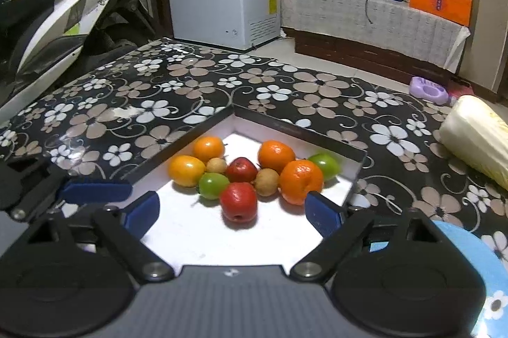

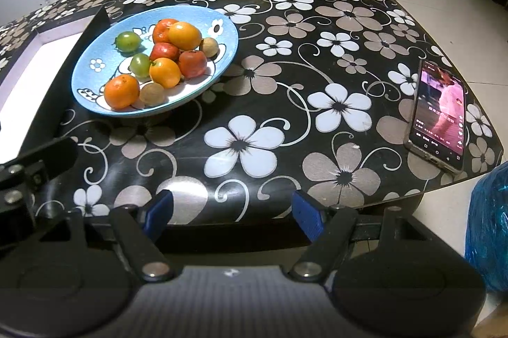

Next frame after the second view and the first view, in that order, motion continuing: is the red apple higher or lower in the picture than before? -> lower
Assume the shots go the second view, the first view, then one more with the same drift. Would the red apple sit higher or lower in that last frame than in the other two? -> lower
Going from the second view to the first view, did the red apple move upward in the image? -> no
